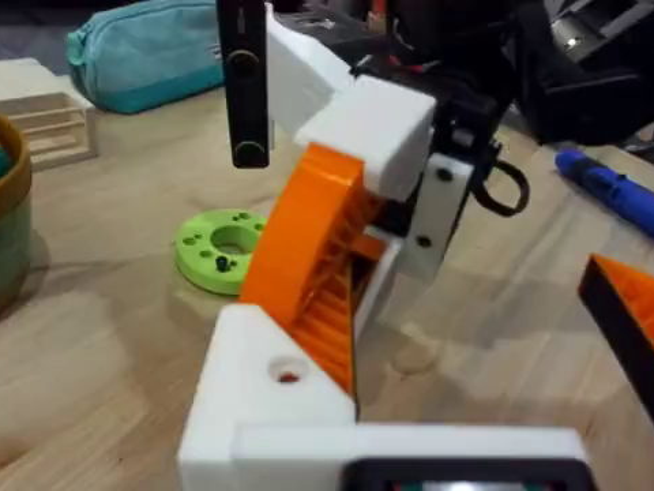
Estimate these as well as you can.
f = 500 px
At what distance from the camera does pixel (341, 156) appear (meters)?
Answer: 0.15 m
closest to cam between pixel (36, 27) and pixel (572, 304)?
Answer: pixel (572, 304)
Out of pixel (481, 419) and pixel (478, 291), which one is the farther away?
Answer: pixel (478, 291)
Calculate the distance from pixel (478, 291) to pixel (427, 306). In meters, please.
Answer: 0.06 m
Does pixel (590, 340) sit beyond the 0.8 m mark from the camera? (yes/no)
Answer: no
